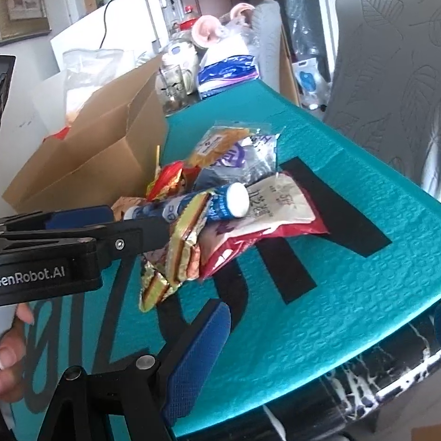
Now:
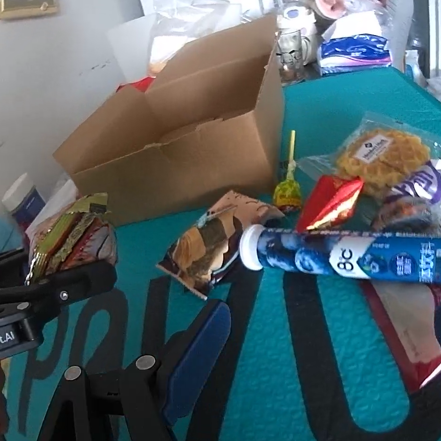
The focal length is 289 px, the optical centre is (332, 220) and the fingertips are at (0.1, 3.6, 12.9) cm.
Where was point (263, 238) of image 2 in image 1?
[132, 214]
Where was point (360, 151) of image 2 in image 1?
[201, 149]
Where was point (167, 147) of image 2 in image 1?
[76, 173]
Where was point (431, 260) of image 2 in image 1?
[213, 200]
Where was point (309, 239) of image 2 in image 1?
[155, 206]
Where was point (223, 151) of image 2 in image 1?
[111, 168]
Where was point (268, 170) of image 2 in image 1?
[143, 176]
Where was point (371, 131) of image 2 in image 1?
[212, 133]
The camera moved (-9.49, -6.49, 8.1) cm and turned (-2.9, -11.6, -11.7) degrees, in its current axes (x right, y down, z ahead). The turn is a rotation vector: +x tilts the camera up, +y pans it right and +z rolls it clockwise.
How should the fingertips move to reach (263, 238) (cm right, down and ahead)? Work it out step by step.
In image 1: (132, 214)
Lens distortion: too large to triangulate
Depth by eye ≈ 19.1 cm
Right of the camera = (x - centre x) × depth / focal length = (263 - 332) × 19.1 / 289 = -4.6 cm
Down from the camera = (y - centre y) × depth / focal length = (238 - 220) × 19.1 / 289 = 1.2 cm
From the fingertips = (right, down, depth) - fingertips = (-4.6, 1.2, 19.1) - (0.1, 3.6, 12.9) = (-4.7, -2.4, 6.2) cm
Would closing now pinch that exact spot? no
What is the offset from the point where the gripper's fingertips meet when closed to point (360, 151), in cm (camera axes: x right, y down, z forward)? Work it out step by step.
In image 1: (201, 149)
Lens distortion: too large to triangulate
Depth by eye ≈ 25.2 cm
Right of the camera ≈ 2.5 cm
Down from the camera ≈ -6.2 cm
From the fingertips = (right, down, depth) - fingertips = (2.5, -6.2, 25.2) - (0.1, 3.6, 12.9) = (2.4, -9.8, 12.3) cm
Would closing now pinch that exact spot? no
